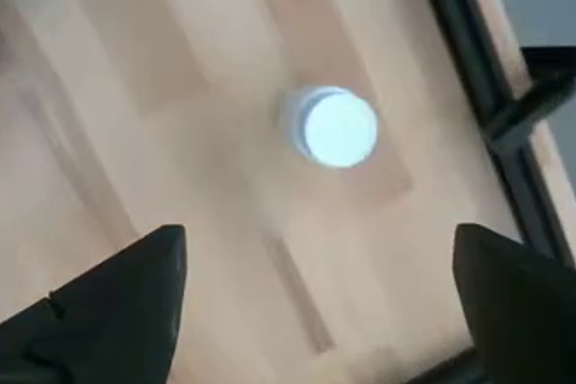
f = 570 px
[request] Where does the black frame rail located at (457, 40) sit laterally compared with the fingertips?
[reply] 0.093 m to the right
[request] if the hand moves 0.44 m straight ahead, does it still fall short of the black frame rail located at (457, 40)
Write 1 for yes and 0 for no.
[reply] 0
